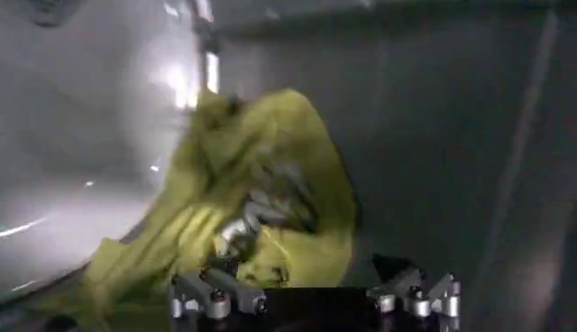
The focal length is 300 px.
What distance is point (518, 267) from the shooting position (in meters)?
0.194

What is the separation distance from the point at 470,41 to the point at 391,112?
0.244ft

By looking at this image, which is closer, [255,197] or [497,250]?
[497,250]

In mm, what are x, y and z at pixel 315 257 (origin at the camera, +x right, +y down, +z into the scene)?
(22, 77, 260)

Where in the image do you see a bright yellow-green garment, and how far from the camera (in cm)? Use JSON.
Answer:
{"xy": [261, 181], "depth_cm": 34.6}

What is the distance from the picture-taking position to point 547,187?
183 mm

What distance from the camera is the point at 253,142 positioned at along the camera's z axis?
363 millimetres

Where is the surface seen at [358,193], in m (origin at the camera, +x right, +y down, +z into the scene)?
(0.063, 0.021, 0.271)

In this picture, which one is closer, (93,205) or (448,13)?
(448,13)

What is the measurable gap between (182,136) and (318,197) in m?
0.260

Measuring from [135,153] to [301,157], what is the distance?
0.266 metres

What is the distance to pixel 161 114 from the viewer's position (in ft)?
1.477

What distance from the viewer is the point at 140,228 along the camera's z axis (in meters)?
0.403

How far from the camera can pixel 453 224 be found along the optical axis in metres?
0.220

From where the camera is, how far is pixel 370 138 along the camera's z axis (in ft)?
0.888

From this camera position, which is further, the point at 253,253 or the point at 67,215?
the point at 67,215

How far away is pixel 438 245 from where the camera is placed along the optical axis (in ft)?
0.744

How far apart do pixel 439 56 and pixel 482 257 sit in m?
0.151
